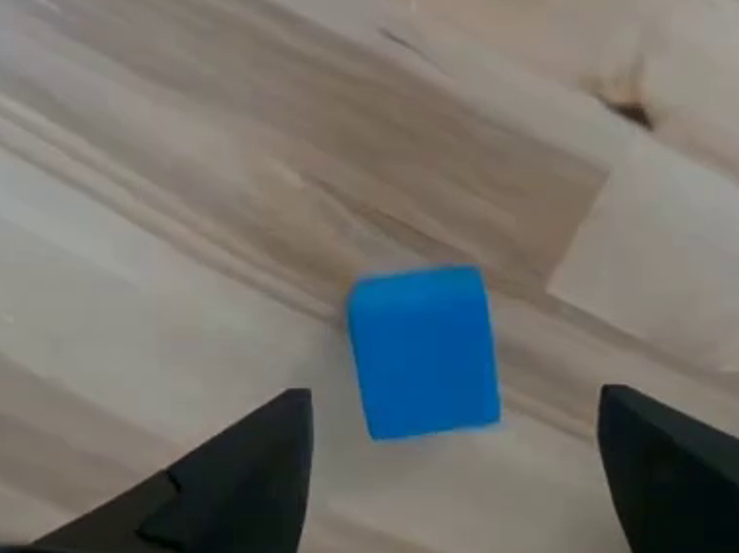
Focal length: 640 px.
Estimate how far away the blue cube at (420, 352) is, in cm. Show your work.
Real size ≈ 3.0 cm
Edge pixels: (355, 361), (495, 342)
Apparent size = sqrt((495 - 355)^2 + (361 - 342)^2) = 141 px
Depth = focal length * real size / apparent size = 640 * 3.0 / 141 = 13.6 cm
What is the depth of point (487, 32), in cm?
14.9
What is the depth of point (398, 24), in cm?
14.9
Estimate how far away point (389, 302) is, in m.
0.135
